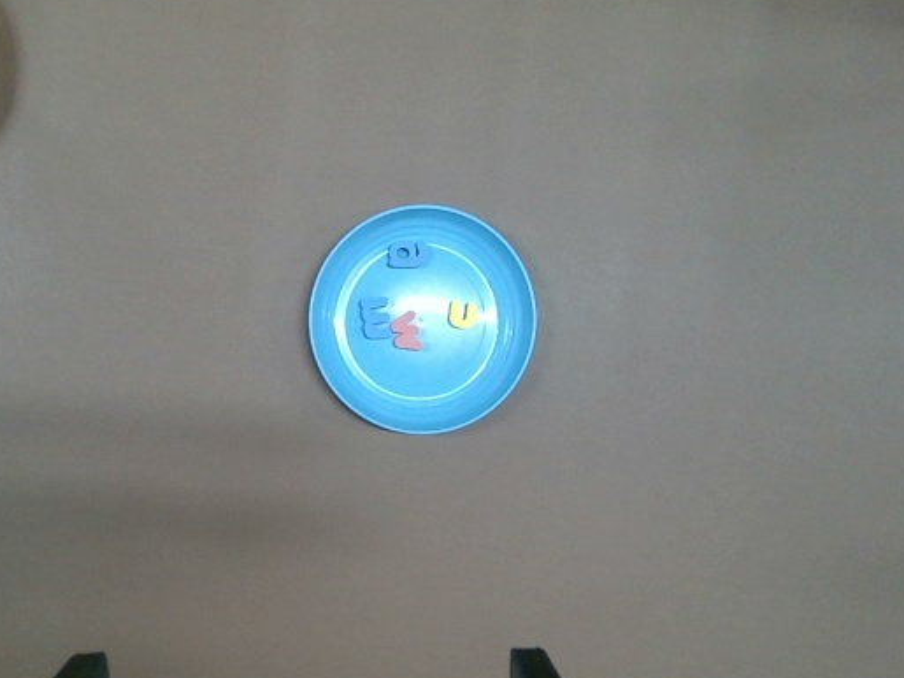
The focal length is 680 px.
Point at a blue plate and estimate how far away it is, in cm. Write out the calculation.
Location: (425, 320)
Edge pixels: (342, 400), (503, 239)
Apparent size = √((503 − 342)² + (400 − 239)²) = 228 px
Physical size ≈ 19.7 cm
Distance from the camera = focal length × physical size ÷ apparent size = 680 × 19.7 ÷ 228 = 58.8 cm
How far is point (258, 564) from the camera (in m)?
0.630
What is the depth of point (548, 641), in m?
0.636
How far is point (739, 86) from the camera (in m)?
0.591
